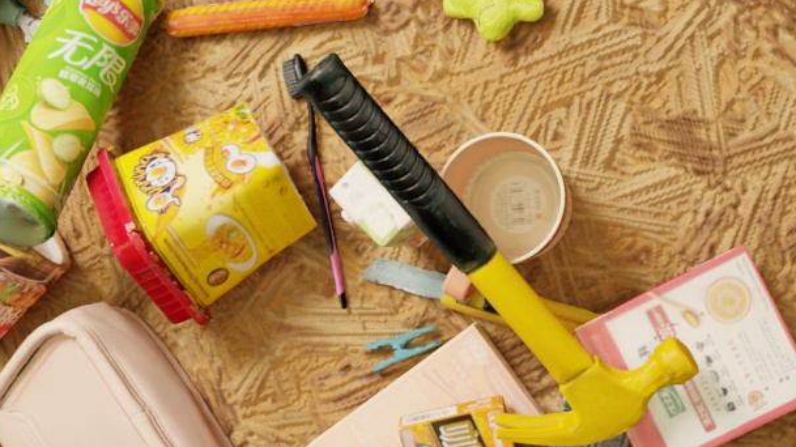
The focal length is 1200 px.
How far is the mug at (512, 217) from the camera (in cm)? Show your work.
Edges: (471, 139), (471, 300)
Actual span ≈ 10.8 cm
Span in the image = 300 − 139 = 161 px
Distance = focal length × actual span / span in the image = 1200 × 10.8 / 161 = 80.5 cm
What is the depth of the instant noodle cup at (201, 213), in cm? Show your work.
Edges: (106, 149), (202, 324)
Actual span ≈ 13.9 cm
Span in the image = √((202 − 106)² + (324 − 149)²) = 200 px
Distance = focal length × actual span / span in the image = 1200 × 13.9 / 200 = 83.4 cm
